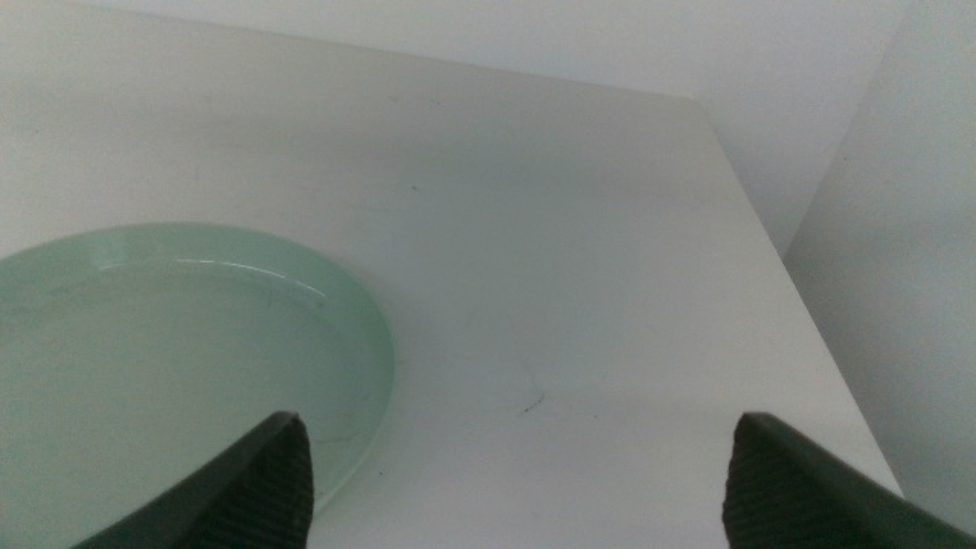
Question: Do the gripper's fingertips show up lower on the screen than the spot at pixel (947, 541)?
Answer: No.

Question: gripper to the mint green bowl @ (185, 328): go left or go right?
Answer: Left.

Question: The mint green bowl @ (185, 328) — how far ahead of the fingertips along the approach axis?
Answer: 17.5 cm.

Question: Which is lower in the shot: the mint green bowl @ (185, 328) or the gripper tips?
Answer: The gripper tips.

